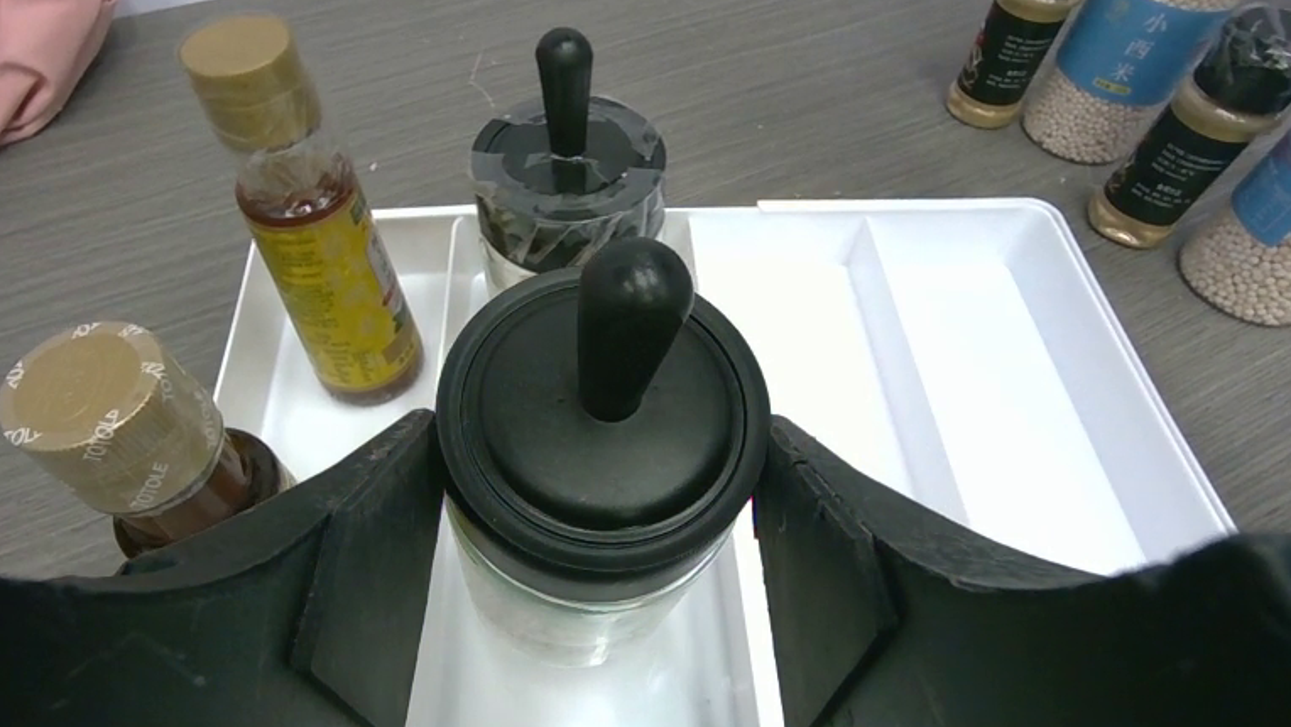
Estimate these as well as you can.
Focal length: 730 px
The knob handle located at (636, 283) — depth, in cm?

About 9.8 cm.

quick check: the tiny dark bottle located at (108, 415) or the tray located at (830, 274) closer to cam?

The tiny dark bottle.

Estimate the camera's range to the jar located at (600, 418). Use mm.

About 127 mm.

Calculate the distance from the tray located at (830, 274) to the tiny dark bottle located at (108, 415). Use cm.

About 29.3 cm.

